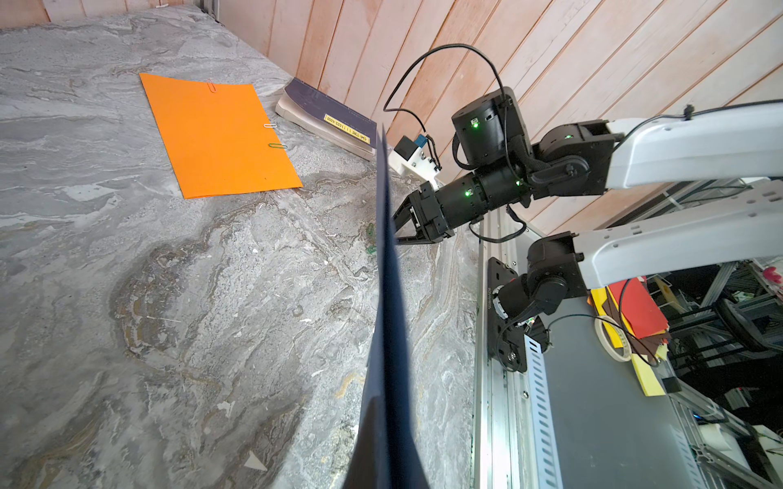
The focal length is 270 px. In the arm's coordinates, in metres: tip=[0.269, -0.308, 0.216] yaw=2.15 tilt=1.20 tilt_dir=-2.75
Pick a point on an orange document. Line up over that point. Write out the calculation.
Orange document: pixel (210, 119)
Where the gripper would land: (285, 456)
Gap right in the image: about -0.188 m
Gap up in the image: about 0.362 m
Image right, in the arm's axes = (cos(yaw), sin(yaw)) = (cos(2.15), sin(2.15)) = (-0.547, 0.837)
Image up, in the arm's axes = (-sin(yaw), cos(yaw)) = (-0.837, -0.547)
Move = gap right * image right + gap up * image up = -0.188 * (-0.547, 0.837) + 0.362 * (-0.837, -0.547) = (-0.200, -0.355) m
Target = tip + move = (0.269, -0.308) + (-0.200, -0.355) = (0.069, -0.663) m
Distance to move = sqrt((-0.200)^2 + (-0.355)^2) = 0.407 m
Lined up before moving (within 0.02 m)? 0.407 >= 0.02, so no
